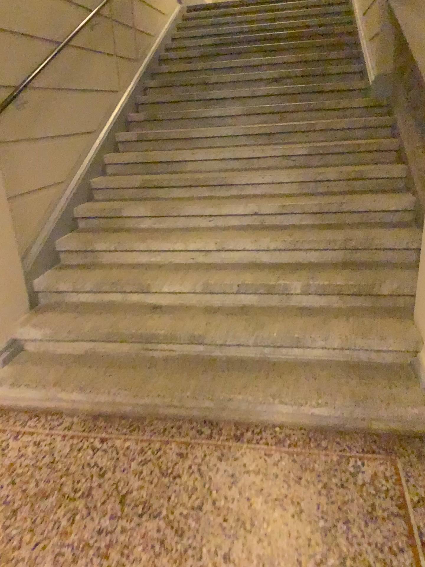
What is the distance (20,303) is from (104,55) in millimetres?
2431

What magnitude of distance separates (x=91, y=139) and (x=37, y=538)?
9.63ft

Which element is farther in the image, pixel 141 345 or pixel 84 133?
pixel 84 133

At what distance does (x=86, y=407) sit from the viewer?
2248 mm

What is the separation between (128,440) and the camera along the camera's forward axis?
6.98 ft

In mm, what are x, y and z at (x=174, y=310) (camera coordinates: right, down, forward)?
(-207, 185, 2650)

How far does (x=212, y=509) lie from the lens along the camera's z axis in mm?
1737

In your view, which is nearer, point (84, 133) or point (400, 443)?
point (400, 443)

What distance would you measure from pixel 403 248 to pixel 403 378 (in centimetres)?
91

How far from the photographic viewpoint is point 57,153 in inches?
129

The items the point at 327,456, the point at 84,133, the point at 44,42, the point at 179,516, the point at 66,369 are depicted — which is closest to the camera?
the point at 179,516

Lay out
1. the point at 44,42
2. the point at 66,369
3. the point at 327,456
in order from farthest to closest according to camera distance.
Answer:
the point at 44,42 > the point at 66,369 > the point at 327,456

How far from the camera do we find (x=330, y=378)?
7.27 ft

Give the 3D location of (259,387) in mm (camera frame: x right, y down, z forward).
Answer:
(222, 516, 2197)

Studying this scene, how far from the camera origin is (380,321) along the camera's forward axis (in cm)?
239

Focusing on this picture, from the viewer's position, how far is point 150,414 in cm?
220

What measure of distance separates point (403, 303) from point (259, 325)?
0.78 metres

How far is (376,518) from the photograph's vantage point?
5.43 feet

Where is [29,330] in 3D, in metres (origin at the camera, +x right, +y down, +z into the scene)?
(-1.04, 0.30, 2.67)

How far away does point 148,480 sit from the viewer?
1889mm

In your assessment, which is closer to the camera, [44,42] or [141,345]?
[141,345]

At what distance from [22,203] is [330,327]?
1953 mm

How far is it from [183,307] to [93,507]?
1.15 m
